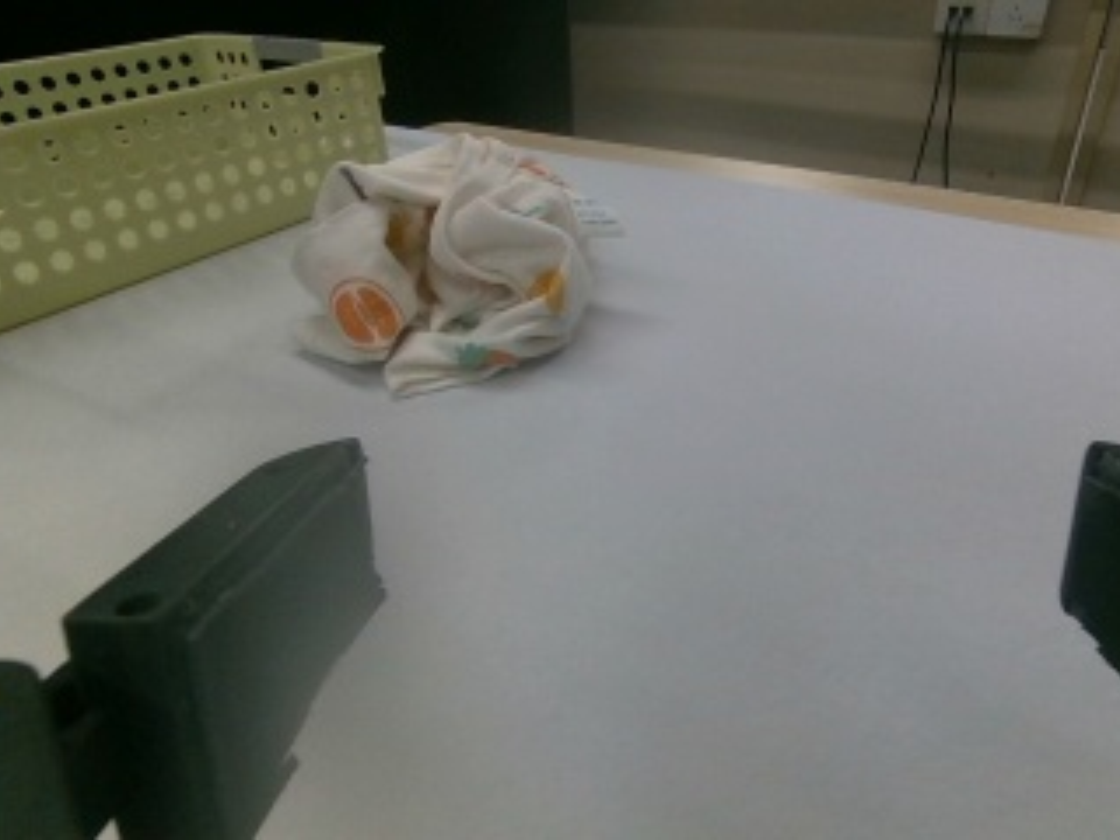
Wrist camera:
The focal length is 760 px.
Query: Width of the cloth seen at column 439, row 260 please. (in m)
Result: The cloth seen at column 439, row 260: about 0.114 meters.
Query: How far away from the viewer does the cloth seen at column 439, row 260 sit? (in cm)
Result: I'd estimate 28.7 centimeters.
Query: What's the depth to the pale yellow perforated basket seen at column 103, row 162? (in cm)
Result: It's roughly 34.6 centimeters from the lens.
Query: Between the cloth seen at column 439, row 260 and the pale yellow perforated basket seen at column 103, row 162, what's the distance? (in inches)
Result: approx 7.5 inches
